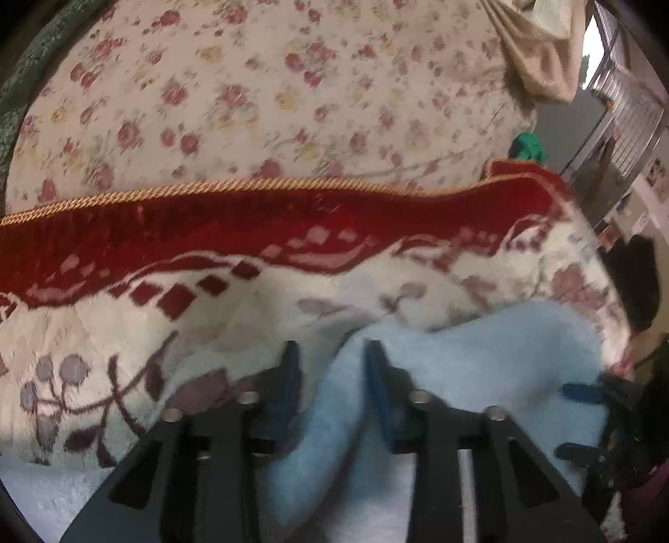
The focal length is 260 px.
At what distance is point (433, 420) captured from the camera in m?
0.066

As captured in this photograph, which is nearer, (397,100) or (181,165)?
(181,165)

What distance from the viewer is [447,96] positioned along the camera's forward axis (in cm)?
34.5

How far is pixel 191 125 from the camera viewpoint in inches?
7.42

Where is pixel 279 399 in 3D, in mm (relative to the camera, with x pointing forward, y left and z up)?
(80, 18, -41)

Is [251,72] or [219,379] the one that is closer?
[219,379]

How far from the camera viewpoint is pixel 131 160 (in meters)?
0.169

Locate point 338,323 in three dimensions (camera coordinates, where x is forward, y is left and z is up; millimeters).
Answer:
(193, -4, -32)

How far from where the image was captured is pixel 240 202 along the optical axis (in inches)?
9.68

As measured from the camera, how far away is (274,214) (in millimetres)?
264

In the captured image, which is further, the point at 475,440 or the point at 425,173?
the point at 425,173

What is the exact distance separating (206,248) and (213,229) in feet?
0.083

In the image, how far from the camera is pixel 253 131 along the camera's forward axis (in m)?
0.223

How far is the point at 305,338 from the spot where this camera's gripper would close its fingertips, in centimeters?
5.0

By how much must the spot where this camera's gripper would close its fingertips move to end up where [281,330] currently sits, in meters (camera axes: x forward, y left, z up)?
(0.047, 0.036, 0.000)

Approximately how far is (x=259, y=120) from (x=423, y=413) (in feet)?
0.911

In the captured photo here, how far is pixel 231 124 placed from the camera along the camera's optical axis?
0.209 meters

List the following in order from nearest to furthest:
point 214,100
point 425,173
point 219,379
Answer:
point 219,379
point 214,100
point 425,173

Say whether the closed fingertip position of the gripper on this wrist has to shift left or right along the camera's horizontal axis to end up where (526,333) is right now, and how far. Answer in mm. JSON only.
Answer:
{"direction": "right", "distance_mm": 158}

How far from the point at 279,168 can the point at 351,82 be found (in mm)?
149

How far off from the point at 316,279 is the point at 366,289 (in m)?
0.045

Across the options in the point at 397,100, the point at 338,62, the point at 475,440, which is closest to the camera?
the point at 475,440

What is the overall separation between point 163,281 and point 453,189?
452 millimetres

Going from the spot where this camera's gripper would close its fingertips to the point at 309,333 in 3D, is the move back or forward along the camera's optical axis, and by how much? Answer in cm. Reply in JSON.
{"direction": "forward", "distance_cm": 5.0}

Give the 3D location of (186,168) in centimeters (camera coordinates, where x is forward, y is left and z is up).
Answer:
(20.6, 14.4, 11.1)

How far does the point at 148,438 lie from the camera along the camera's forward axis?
0.051m

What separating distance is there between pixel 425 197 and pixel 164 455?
0.426 metres
